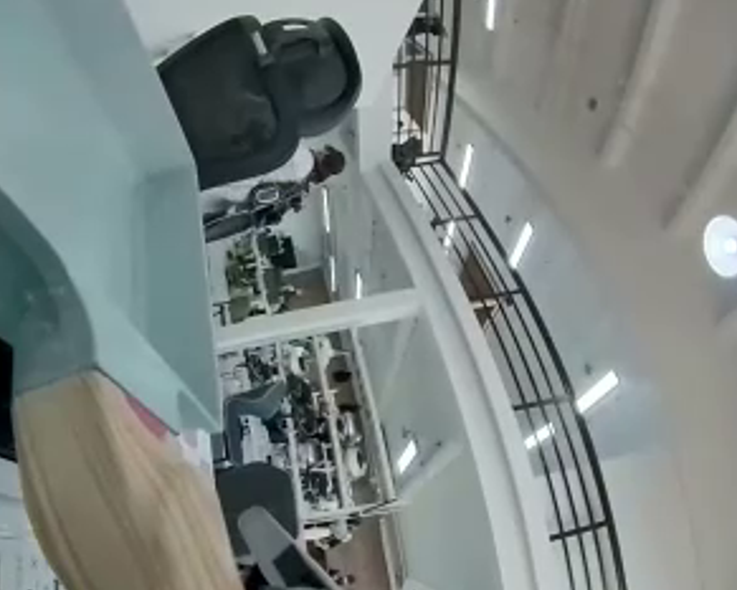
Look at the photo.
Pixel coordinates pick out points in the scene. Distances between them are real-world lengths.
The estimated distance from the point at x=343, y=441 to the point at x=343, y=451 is 11 centimeters.
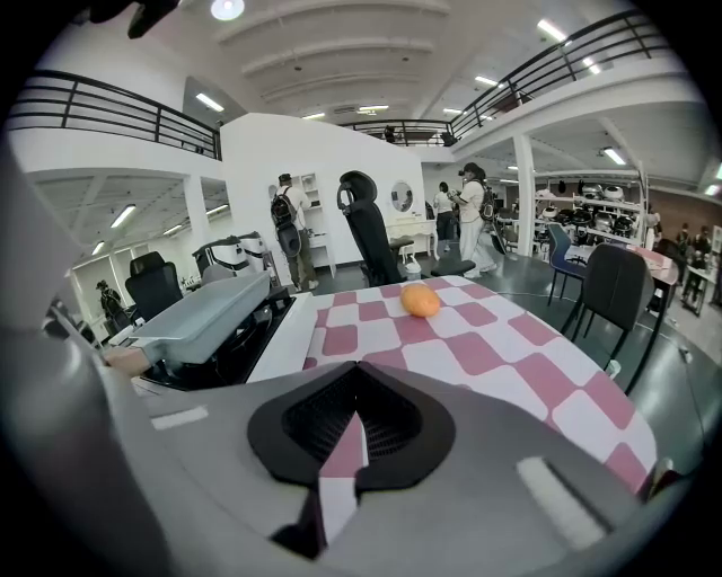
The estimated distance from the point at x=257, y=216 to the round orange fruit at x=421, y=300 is 374 centimeters.
